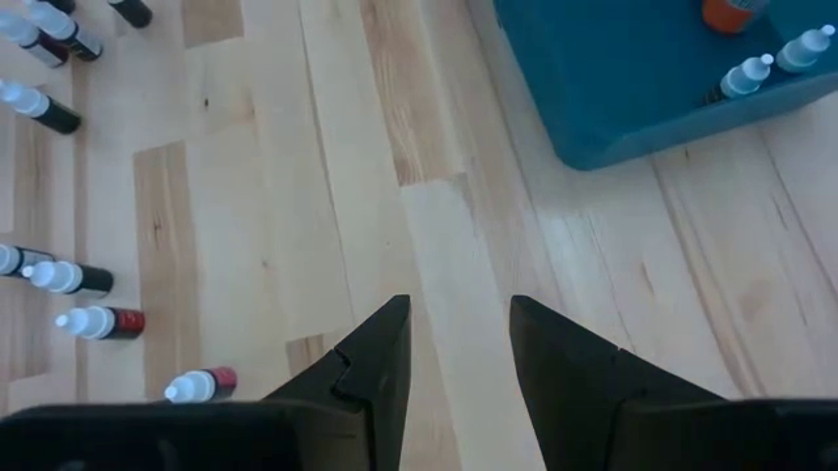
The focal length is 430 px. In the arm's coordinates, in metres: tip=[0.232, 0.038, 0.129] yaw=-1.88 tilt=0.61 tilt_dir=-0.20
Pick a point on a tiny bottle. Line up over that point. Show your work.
Tiny bottle: pixel (47, 21)
Going straight down, the gripper lands at: (458, 329)
Error right in the image: about -0.271 m
Error up in the image: about 0.202 m
Image right, in the arm's axes = (cos(yaw), sin(yaw)) = (cos(-1.88), sin(-1.88)) = (-0.304, -0.953)
Image up, in the arm's axes = (-sin(yaw), cos(yaw)) = (0.953, -0.304)
Move = error right * image right + error up * image up = -0.271 * (-0.304, -0.953) + 0.202 * (0.953, -0.304) = (0.275, 0.197) m
New position = tip + move = (0.232, 0.038) + (0.275, 0.197) = (0.507, 0.235) m
Distance to move = sqrt(0.275^2 + 0.197^2) = 0.338 m
Lined up to begin with (within 0.02 m)? 0.338 >= 0.02, so no
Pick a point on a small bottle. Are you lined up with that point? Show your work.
Small bottle: pixel (62, 276)
Going straight down, the gripper lands at: (458, 329)
Error right in the image: about -0.223 m
Error up in the image: about 0.027 m
Image right, in the arm's axes = (cos(yaw), sin(yaw)) = (cos(-1.88), sin(-1.88)) = (-0.304, -0.953)
Image up, in the arm's axes = (-sin(yaw), cos(yaw)) = (0.953, -0.304)
Move = error right * image right + error up * image up = -0.223 * (-0.304, -0.953) + 0.027 * (0.953, -0.304) = (0.094, 0.204) m
New position = tip + move = (0.232, 0.038) + (0.094, 0.204) = (0.326, 0.242) m
Distance to move = sqrt(0.094^2 + 0.204^2) = 0.225 m
Lined up (within 0.02 m)? 0.225 >= 0.02, so no
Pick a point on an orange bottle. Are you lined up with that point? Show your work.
Orange bottle: pixel (726, 18)
Going straight down, the gripper lands at: (458, 329)
Error right in the image: about 0.176 m
Error up in the image: about 0.194 m
Image right, in the arm's axes = (cos(yaw), sin(yaw)) = (cos(-1.88), sin(-1.88)) = (-0.304, -0.953)
Image up, in the arm's axes = (-sin(yaw), cos(yaw)) = (0.953, -0.304)
Move = error right * image right + error up * image up = 0.176 * (-0.304, -0.953) + 0.194 * (0.953, -0.304) = (0.131, -0.227) m
New position = tip + move = (0.232, 0.038) + (0.131, -0.227) = (0.363, -0.189) m
Distance to move = sqrt(0.131^2 + (-0.227)^2) = 0.262 m
Lined up (within 0.02 m)? 0.262 >= 0.02, so no
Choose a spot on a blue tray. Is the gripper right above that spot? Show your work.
Blue tray: pixel (623, 59)
Going straight down, the gripper lands at: (458, 329)
Error right in the image: about 0.114 m
Error up in the image: about 0.177 m
Image right, in the arm's axes = (cos(yaw), sin(yaw)) = (cos(-1.88), sin(-1.88)) = (-0.304, -0.953)
Image up, in the arm's axes = (-sin(yaw), cos(yaw)) = (0.953, -0.304)
Move = error right * image right + error up * image up = 0.114 * (-0.304, -0.953) + 0.177 * (0.953, -0.304) = (0.134, -0.162) m
New position = tip + move = (0.232, 0.038) + (0.134, -0.162) = (0.366, -0.124) m
Distance to move = sqrt(0.134^2 + (-0.162)^2) = 0.210 m
Lined up (within 0.02 m)? 0.210 >= 0.02, so no
